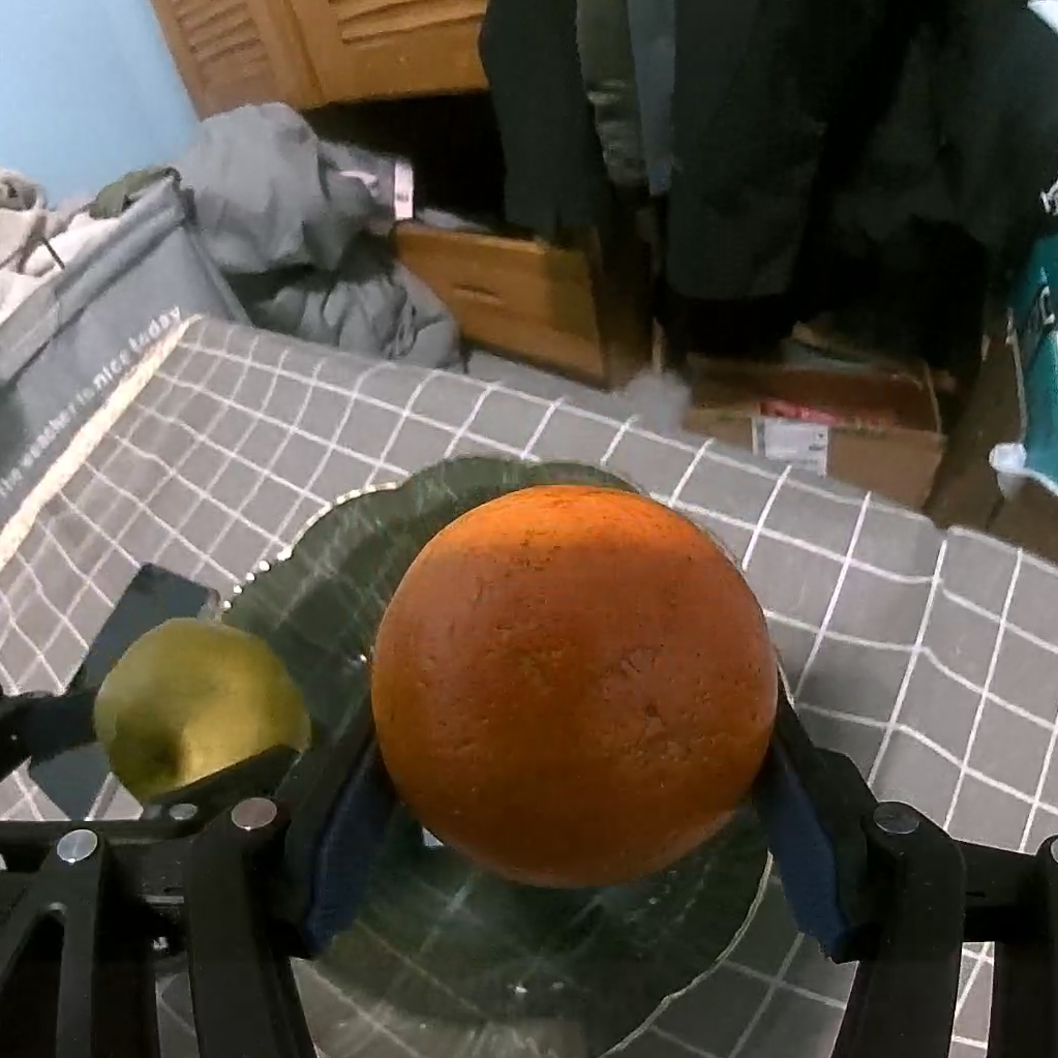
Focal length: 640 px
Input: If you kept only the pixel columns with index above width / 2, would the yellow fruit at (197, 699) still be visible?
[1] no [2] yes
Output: 1
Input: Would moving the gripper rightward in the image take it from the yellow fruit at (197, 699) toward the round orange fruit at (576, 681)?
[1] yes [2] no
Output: 1
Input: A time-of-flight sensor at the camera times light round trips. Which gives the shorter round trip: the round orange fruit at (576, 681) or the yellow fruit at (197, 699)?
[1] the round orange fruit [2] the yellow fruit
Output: 1
